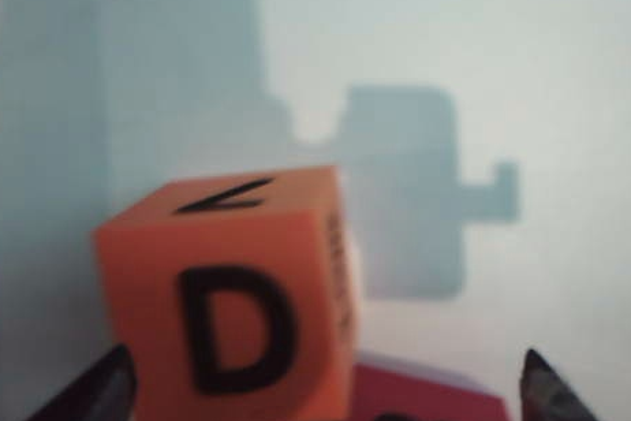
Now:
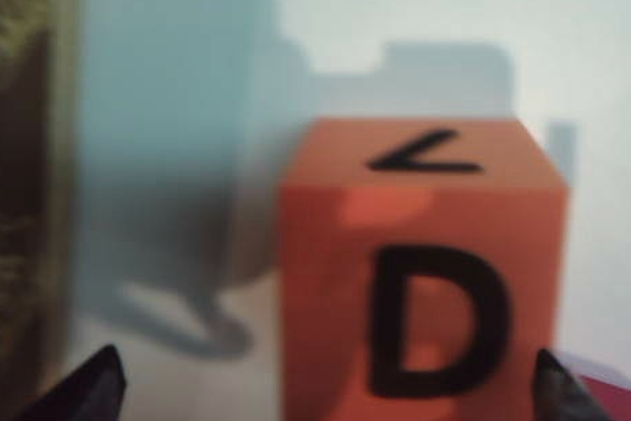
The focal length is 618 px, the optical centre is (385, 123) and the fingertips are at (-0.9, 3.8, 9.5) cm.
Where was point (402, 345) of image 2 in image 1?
[214, 350]
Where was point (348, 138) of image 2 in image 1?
[180, 193]
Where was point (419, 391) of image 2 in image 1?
[238, 386]
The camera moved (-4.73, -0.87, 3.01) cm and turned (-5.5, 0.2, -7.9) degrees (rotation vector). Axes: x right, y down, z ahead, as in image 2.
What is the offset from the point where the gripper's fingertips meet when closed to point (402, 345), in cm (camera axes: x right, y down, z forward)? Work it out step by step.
In image 1: (214, 350)
Lens distortion: small
Without the rotation = (214, 350) rotated by (5.5, -0.2, 7.9) degrees = (192, 260)
Shift in x = 192 - 402 = -210 px
Pixels from centre = 192 - 385 = -193 px
Depth = (focal length * move right - pixels from centre * move ahead) / shift = (618 * (-4.73) - (-193) * 3.01) / (-210) = (-2923.14 - (-580.93)) / (-210) = -2342.21 / (-210) = 11.2 cm
Right of the camera = (x - centre x) * depth / focal length = (402 - 385) * 11.2 / 618 = 0.3 cm
Down from the camera = (y - centre y) * depth / focal length = (345 - 123) * 11.2 / 618 = 4.0 cm
From the fingertips = (right, down, depth) - fingertips = (0.3, 4.0, 11.2) - (-0.9, 3.8, 9.5) = (1.2, 0.2, 1.7) cm
Is that point where the fingertips would close? maybe
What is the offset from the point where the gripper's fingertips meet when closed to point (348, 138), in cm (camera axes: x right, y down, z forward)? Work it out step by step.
In image 1: (180, 193)
Lens distortion: small
Without the rotation = (180, 193) rotated by (5.5, -0.2, 7.9) degrees = (175, 105)
Shift in x = 175 - 348 = -173 px
Pixels from centre = 175 - 385 = -210 px
Depth = (focal length * move right - pixels from centre * move ahead) / shift = (618 * (-4.73) - (-210) * 3.01) / (-173) = (-2923.14 - (-632.1)) / (-173) = -2291.04 / (-173) = 13.2 cm
Right of the camera = (x - centre x) * depth / focal length = (348 - 385) * 13.2 / 618 = -0.8 cm
Down from the camera = (y - centre y) * depth / focal length = (138 - 123) * 13.2 / 618 = 0.3 cm
From the fingertips = (right, down, depth) - fingertips = (-0.8, 0.3, 13.2) - (-0.9, 3.8, 9.5) = (0.1, -3.5, 3.7) cm
Is that point where the fingertips would close? no
